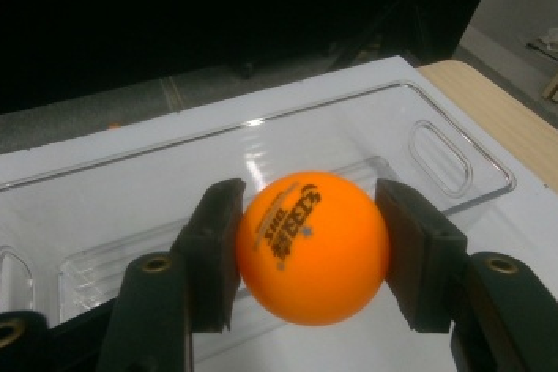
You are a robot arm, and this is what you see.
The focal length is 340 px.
> Could you tell me whether the orange ball at (312,234) would fit into a gap 0.02 metres wide?
No
